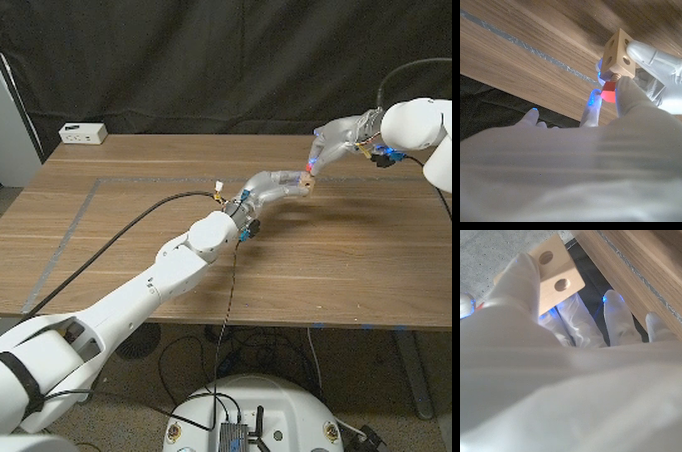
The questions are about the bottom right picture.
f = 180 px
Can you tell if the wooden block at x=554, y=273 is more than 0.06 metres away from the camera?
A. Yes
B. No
A
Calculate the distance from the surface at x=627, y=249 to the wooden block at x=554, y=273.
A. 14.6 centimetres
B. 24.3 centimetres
B
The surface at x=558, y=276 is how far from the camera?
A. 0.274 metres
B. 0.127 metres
B
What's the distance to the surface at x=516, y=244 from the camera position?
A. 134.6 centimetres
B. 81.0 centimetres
B
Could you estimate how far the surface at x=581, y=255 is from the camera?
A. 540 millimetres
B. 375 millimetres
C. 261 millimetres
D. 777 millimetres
D
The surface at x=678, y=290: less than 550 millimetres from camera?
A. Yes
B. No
A
